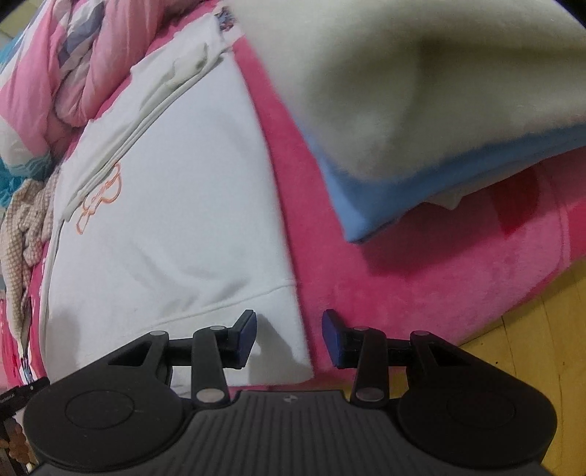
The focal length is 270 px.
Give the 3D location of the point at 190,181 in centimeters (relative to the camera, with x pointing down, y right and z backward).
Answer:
(-6.3, -9.6, -24.3)

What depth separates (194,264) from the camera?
217 mm

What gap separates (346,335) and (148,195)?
263 mm

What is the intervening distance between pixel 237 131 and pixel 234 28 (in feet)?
0.755

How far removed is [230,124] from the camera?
241 millimetres

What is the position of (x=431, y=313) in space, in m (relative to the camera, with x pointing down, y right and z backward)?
(0.038, 0.080, -0.140)

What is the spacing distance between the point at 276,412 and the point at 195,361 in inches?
1.24

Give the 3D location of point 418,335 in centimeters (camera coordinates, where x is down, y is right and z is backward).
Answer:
(3.1, 4.5, -8.6)

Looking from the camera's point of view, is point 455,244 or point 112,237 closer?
point 455,244

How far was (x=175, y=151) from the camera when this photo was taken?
0.865 ft

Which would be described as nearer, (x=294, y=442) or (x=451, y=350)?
(x=294, y=442)

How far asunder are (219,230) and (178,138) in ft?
0.454

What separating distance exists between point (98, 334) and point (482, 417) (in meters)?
0.335

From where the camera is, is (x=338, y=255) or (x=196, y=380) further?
(x=338, y=255)

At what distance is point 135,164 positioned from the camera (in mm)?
295

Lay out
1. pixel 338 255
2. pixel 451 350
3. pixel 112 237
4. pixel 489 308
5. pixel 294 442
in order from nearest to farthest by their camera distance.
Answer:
pixel 294 442, pixel 451 350, pixel 489 308, pixel 338 255, pixel 112 237

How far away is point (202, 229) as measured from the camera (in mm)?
222

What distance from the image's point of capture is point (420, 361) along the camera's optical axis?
0.226 ft

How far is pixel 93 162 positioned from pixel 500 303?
527 mm

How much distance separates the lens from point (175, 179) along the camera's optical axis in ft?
0.829

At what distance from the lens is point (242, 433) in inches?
1.74

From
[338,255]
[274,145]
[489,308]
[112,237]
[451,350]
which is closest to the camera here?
[451,350]

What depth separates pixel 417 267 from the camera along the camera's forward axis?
14.9 cm
